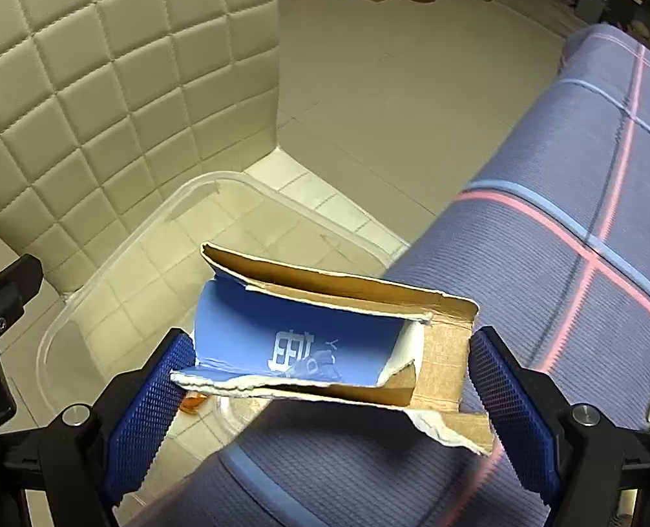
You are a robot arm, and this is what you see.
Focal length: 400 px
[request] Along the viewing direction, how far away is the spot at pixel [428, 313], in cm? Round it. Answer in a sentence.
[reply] The camera sees the spot at pixel [428, 313] at a depth of 11 centimeters.
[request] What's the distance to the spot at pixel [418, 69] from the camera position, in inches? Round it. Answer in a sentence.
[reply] Seen from the camera, the spot at pixel [418, 69] lies at a depth of 58 inches.
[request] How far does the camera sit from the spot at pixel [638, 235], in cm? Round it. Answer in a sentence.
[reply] The spot at pixel [638, 235] lies at roughly 17 centimeters from the camera.
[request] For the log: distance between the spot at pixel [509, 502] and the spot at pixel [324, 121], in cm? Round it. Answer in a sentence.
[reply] The vector from the spot at pixel [509, 502] to the spot at pixel [324, 121] has a length of 129 centimeters.
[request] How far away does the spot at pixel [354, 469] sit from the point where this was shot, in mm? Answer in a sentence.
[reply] The estimated depth of the spot at pixel [354, 469] from the camera is 117 millimeters.
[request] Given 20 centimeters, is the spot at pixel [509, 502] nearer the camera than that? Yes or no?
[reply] yes
